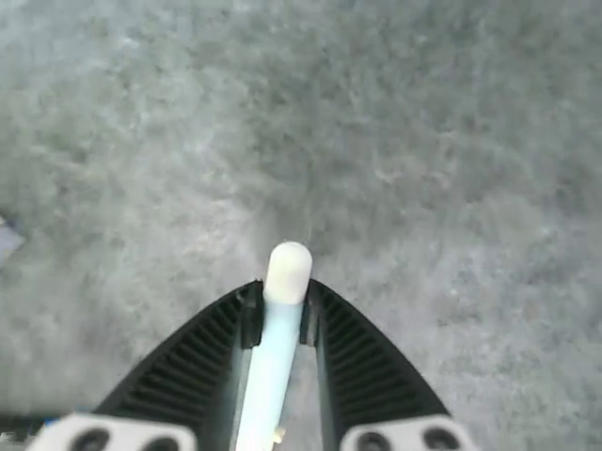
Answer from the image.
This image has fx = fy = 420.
Operator: Compare the depth of the spot at pixel (55, 235) and the spot at pixel (309, 310); which is closer to the camera? Reply in plain English.
Robot: That would be the spot at pixel (309, 310).
Operator: Quick one: the spot at pixel (290, 266) nearer the lens than the spot at pixel (189, 247)? Yes or no?
Robot: yes
Operator: How far away from the viewer does the cream-capped pale-blue pen located at (275, 338) sit? Report lengths in cm. Reply in plain English.
Robot: It's about 12.9 centimetres away.
Operator: Could you estimate how far the spot at pixel (55, 58) is from the camera? Report lengths in cm. Reply in plain English.
Robot: 13.2 centimetres, roughly.
Operator: What is the depth value of the spot at pixel (35, 200)? Report lengths in cm. Reply in plain English.
Robot: 14.6 centimetres.
